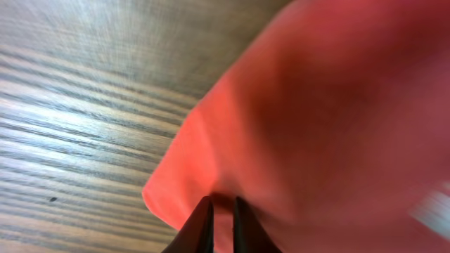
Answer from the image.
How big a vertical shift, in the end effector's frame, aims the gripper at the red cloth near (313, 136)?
up 21 mm
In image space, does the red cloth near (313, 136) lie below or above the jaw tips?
above
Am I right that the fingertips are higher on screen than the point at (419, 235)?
yes
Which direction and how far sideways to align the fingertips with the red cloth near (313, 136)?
right 42 mm
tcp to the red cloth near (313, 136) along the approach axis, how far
23 mm
